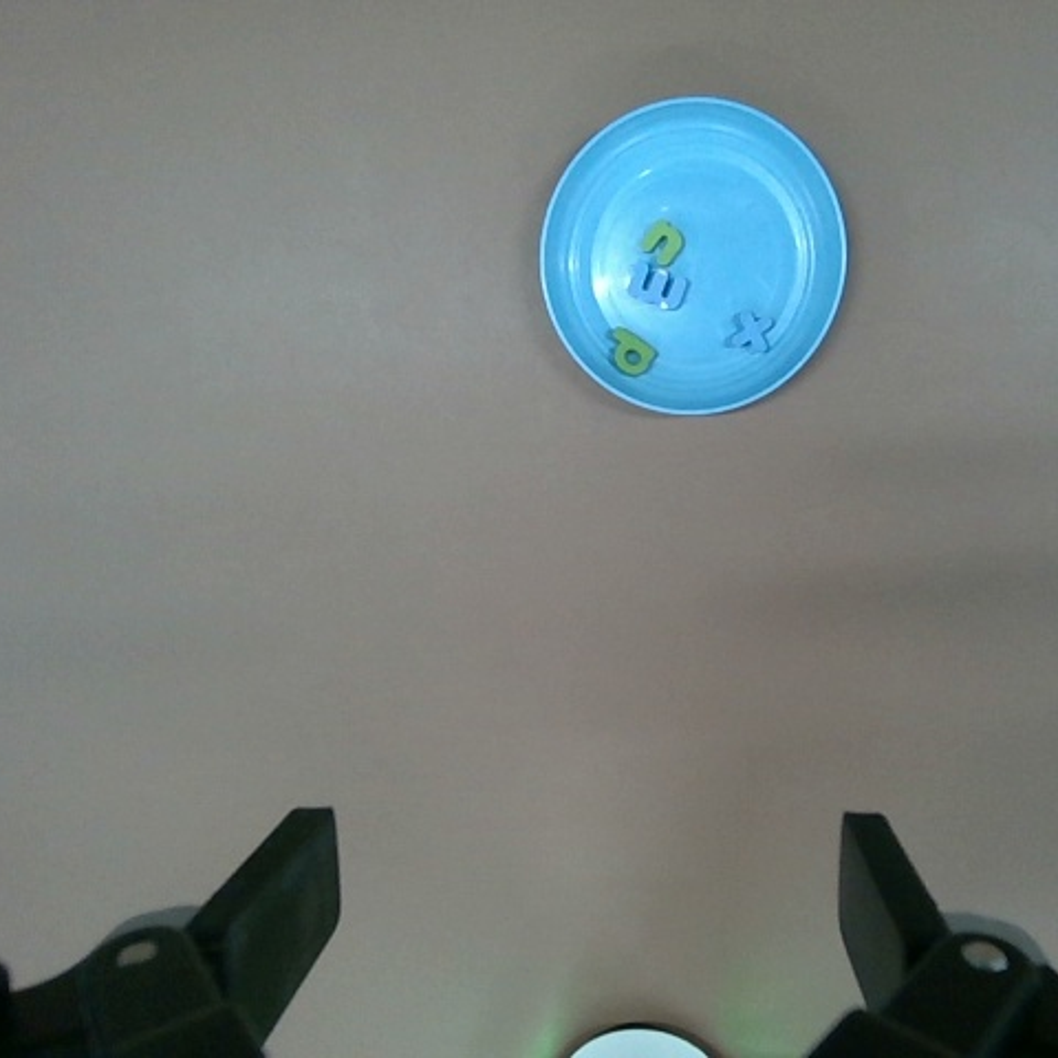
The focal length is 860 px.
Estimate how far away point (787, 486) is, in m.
0.608
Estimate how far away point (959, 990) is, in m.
0.098
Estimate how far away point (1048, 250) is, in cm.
57.0
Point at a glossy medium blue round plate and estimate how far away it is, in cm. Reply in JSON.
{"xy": [695, 225], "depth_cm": 57.0}
